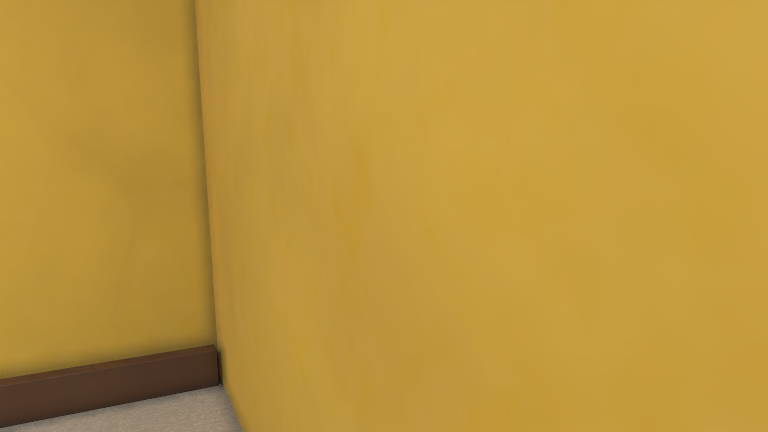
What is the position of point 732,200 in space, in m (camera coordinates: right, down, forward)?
(0.101, -0.005, 0.155)

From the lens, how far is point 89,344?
4.056ft

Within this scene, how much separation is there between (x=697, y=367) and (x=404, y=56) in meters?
0.237

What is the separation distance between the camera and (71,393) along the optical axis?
3.821 ft

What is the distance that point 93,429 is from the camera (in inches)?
42.99

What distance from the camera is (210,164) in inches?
48.59

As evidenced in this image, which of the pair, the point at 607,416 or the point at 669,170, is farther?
the point at 607,416

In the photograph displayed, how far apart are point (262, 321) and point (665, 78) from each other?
71.8 centimetres

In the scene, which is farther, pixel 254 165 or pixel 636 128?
pixel 254 165

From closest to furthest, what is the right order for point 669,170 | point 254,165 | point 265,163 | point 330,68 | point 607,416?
point 669,170 < point 607,416 < point 330,68 < point 265,163 < point 254,165

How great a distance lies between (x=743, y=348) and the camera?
155mm

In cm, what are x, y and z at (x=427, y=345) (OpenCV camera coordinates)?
(2.7, 8.1, 33.2)

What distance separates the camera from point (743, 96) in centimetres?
15.0

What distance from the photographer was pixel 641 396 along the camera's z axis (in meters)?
0.189

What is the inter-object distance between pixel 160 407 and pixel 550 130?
1.210 meters

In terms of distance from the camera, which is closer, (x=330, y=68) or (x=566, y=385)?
(x=566, y=385)

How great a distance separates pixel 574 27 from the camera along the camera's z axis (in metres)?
0.205

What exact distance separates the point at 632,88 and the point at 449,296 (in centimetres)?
15.7

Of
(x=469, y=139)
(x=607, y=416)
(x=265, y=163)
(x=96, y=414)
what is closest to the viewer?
(x=607, y=416)

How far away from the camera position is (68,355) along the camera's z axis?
4.001 feet

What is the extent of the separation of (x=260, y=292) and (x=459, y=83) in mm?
599

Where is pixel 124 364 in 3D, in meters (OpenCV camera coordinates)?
(-0.589, 0.337, 1.210)

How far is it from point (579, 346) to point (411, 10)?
0.704 feet
